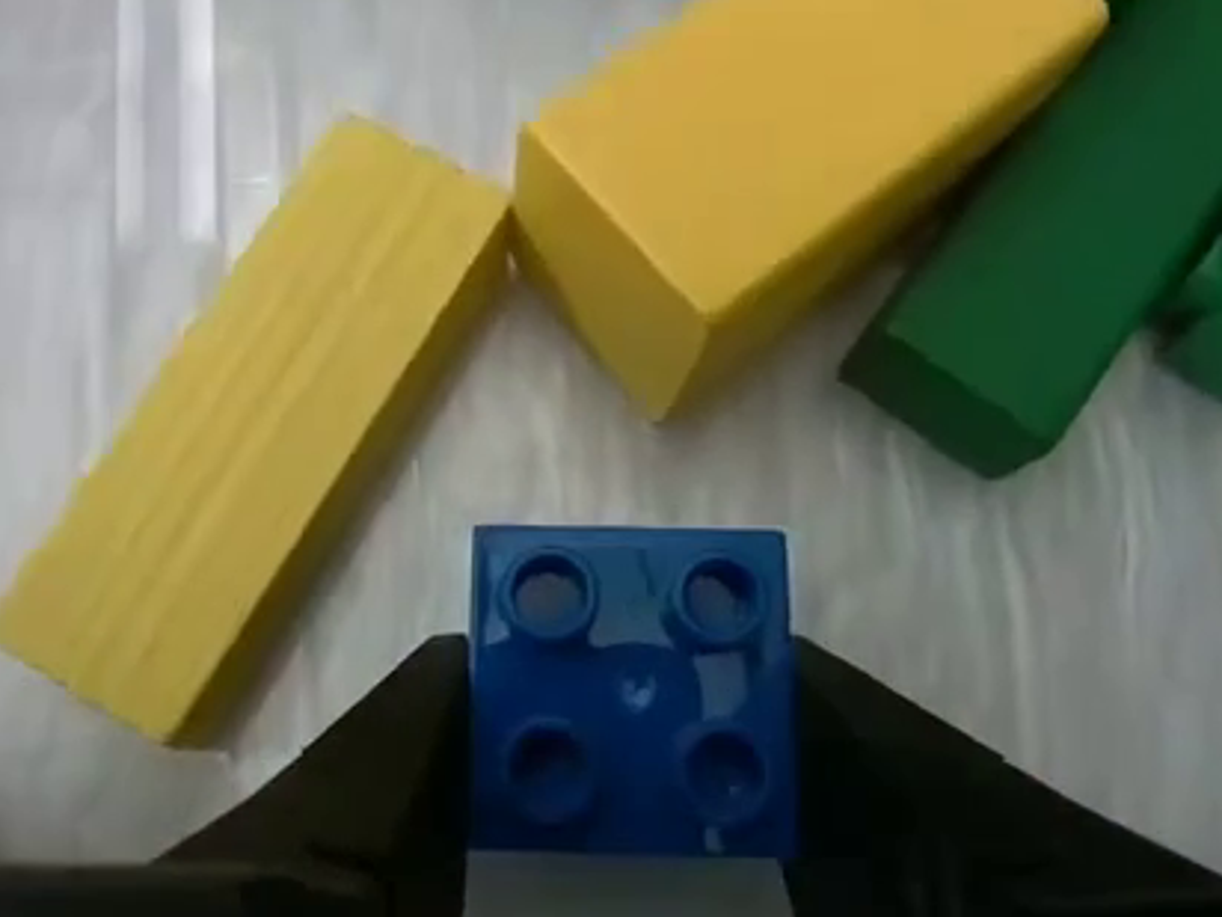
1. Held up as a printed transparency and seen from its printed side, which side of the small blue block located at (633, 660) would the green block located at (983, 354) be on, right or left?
right
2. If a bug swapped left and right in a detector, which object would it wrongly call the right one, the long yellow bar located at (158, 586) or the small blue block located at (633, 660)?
the long yellow bar
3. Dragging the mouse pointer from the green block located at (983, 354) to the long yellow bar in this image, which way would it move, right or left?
left
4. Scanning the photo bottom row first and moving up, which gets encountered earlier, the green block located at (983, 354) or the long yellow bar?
the long yellow bar
